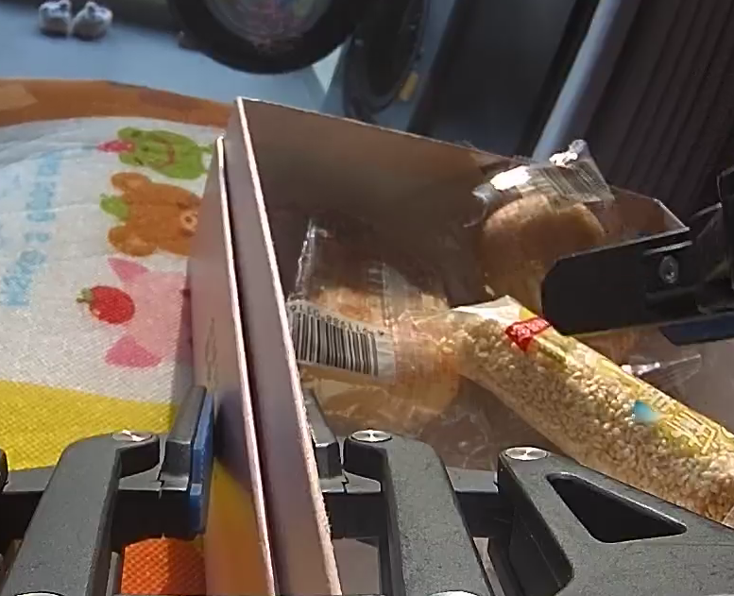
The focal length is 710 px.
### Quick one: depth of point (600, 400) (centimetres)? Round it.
18 centimetres

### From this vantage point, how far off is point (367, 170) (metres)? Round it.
0.25 metres

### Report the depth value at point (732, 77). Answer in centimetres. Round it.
85 centimetres

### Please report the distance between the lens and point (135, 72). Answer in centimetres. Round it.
186 centimetres

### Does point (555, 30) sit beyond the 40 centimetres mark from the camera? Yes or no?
yes

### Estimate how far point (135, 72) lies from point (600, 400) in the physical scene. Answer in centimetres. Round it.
194 centimetres

